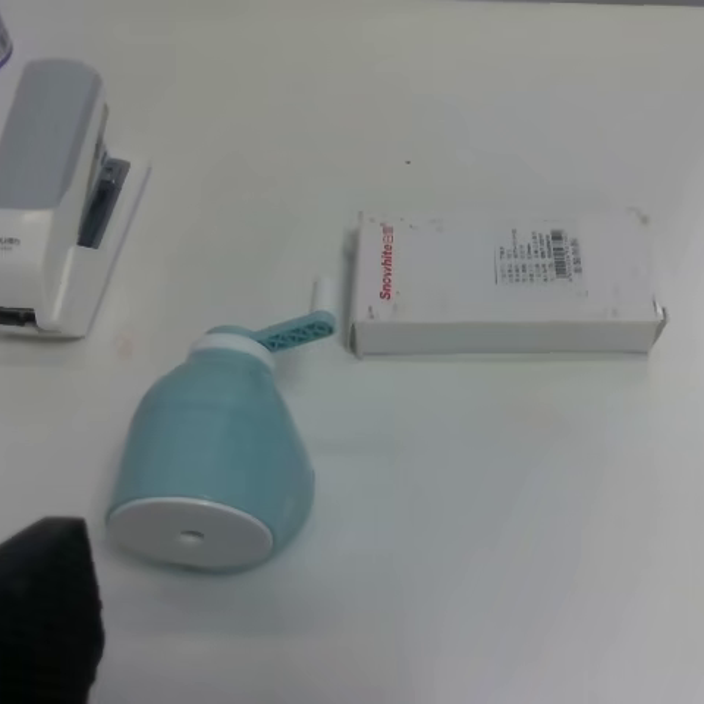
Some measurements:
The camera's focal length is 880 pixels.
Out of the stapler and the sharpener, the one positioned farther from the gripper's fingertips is the stapler.
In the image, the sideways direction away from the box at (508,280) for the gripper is left.
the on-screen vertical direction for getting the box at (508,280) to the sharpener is down
